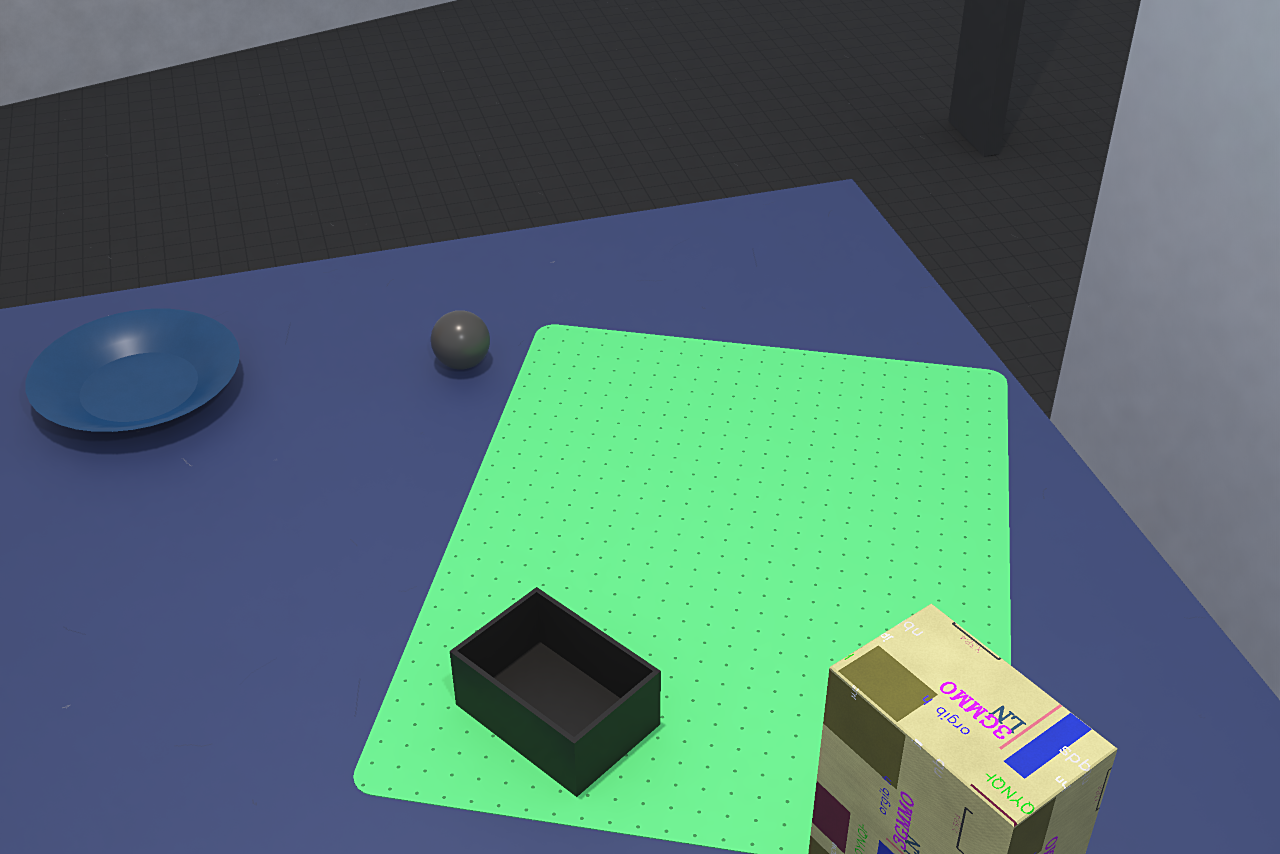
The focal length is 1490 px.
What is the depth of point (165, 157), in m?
2.682
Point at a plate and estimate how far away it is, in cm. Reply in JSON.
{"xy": [132, 370], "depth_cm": 107.9}
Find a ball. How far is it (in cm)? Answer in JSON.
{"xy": [460, 339], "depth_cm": 105.6}
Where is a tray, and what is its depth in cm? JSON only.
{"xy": [559, 687], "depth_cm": 84.3}
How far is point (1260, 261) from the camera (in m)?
1.198
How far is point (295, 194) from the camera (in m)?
2.578
